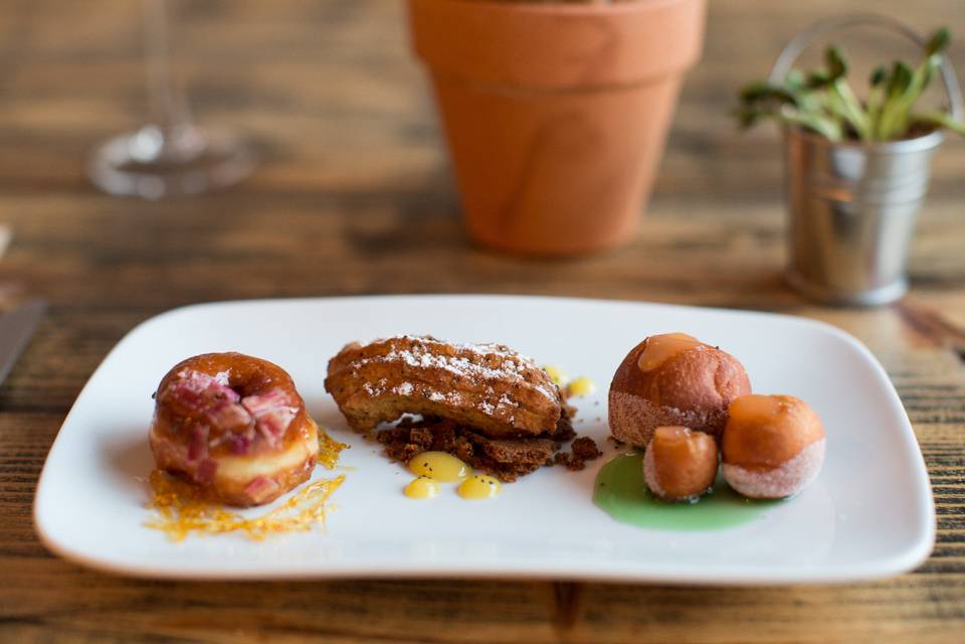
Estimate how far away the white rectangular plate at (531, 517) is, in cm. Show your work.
Opposite edges: (50, 443), (923, 455)
Real size ≈ 28.6 cm
Size in pixels = √((923 − 50)² + (455 − 443)²) = 873 px
Focal length ≈ 1730 px
Depth = focal length × real size / size in pixels = 1730 × 28.6 / 873 = 56.7 cm
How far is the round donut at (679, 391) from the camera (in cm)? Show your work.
Opposite edges: (607, 393), (752, 392)
Real size ≈ 4.9 cm
Size in pixels = √((752 − 607)² + (393 − 392)²) = 145 px
Depth = focal length × real size / size in pixels = 1730 × 4.9 / 145 = 58.5 cm
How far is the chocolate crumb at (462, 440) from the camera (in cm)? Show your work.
Opposite edges: (377, 441), (573, 433)
Real size ≈ 6.7 cm
Size in pixels = √((573 − 377)² + (441 − 433)²) = 196 px
Depth = focal length × real size / size in pixels = 1730 × 6.7 / 196 = 59.1 cm
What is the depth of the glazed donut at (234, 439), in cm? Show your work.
Opposite edges: (148, 435), (319, 435)
Real size ≈ 5.6 cm
Size in pixels = 319 − 148 = 171 px
Depth = focal length × real size / size in pixels = 1730 × 5.6 / 171 = 56.7 cm
